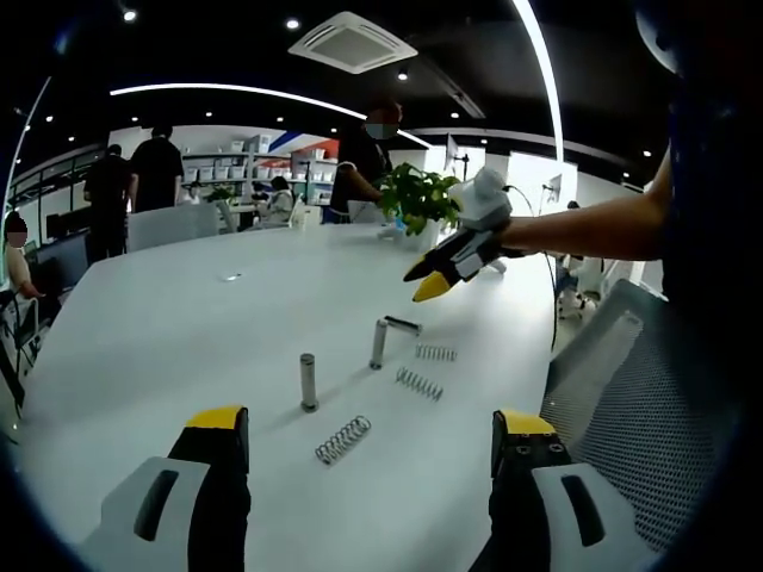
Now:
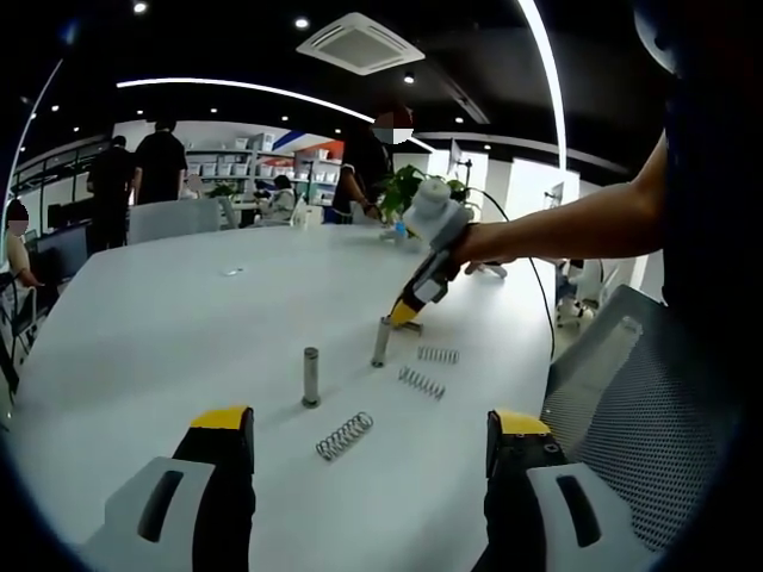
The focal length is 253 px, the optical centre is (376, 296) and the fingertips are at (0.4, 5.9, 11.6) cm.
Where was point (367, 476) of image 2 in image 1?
[365, 478]
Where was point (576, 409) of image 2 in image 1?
[576, 406]
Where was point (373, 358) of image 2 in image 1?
[371, 360]
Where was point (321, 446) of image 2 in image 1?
[320, 450]
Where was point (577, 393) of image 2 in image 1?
[578, 389]
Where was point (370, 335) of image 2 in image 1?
[367, 337]
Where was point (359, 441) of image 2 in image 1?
[357, 444]
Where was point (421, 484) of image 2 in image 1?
[418, 485]
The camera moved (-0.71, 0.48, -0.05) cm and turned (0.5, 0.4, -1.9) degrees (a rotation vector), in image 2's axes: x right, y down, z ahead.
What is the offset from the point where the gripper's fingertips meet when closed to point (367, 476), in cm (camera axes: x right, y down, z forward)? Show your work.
In image 1: (365, 478)
Lens distortion: too large to triangulate
Depth by eye ≈ 15.1 cm
Right of the camera ≈ -0.6 cm
Down from the camera ≈ 13.2 cm
Offset = (right, down, depth) − fingertips = (-0.6, 13.2, 15.1) − (0.4, 5.9, 11.6) = (-1.0, 7.3, 3.5) cm
Between the fingers? no
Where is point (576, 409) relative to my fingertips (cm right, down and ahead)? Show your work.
In image 1: (576, 406)
Lens distortion: too large to triangulate
Depth by eye ≈ 19.3 cm
Right of the camera ≈ 22.2 cm
Down from the camera ≈ 12.6 cm
Offset = (right, down, depth) − fingertips = (22.2, 12.6, 19.3) − (0.4, 5.9, 11.6) = (21.8, 6.7, 7.7) cm
Between the fingers? no
